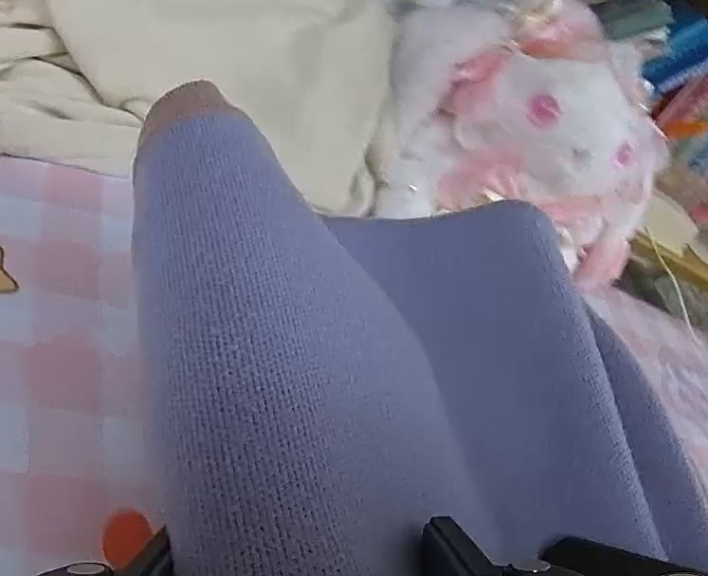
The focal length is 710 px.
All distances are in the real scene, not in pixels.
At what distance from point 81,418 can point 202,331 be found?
0.355 feet

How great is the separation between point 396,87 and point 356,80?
0.024m

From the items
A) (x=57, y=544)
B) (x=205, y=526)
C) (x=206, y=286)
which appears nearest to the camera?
(x=205, y=526)

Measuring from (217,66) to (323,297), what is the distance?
0.223 metres

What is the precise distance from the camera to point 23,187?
0.277m

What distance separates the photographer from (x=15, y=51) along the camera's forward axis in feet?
0.931

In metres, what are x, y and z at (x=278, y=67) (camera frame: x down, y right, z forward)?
(-0.113, -0.038, 0.351)

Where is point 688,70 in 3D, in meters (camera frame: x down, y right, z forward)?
(-0.186, 0.279, 0.526)

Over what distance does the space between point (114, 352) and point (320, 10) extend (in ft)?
0.717

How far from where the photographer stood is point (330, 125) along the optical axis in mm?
365

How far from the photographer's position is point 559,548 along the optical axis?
0.544 ft

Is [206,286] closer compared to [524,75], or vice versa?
[206,286]

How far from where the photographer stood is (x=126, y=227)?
11.65 inches

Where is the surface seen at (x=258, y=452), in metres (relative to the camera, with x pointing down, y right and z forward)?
(0.030, -0.017, 0.125)

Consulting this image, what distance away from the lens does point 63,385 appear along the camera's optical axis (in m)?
0.224

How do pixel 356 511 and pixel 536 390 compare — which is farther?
pixel 536 390

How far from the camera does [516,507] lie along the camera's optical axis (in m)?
0.170

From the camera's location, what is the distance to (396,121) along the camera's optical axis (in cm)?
37.9

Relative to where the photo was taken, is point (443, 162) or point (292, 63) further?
point (443, 162)

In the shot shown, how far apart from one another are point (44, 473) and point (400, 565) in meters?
0.127

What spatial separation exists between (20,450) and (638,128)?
0.361 metres

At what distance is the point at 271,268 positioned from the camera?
14.9 centimetres

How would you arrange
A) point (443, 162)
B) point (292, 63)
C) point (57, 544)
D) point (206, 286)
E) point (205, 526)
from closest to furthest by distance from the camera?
point (205, 526) < point (206, 286) < point (57, 544) < point (292, 63) < point (443, 162)
